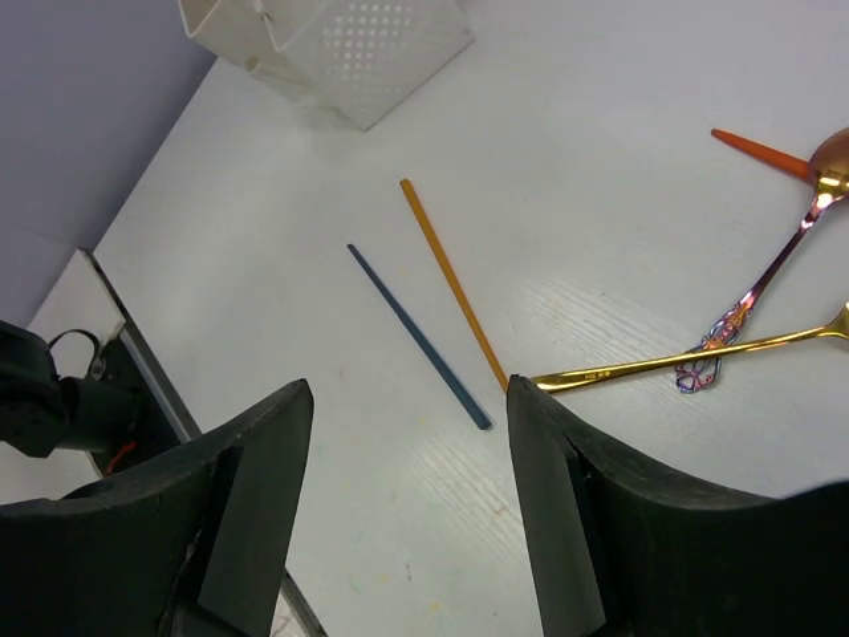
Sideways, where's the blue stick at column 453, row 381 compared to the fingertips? right by 22 mm
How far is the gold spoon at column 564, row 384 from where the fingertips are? roughly 165 mm
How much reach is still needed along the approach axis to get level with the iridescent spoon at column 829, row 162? roughly 132 mm
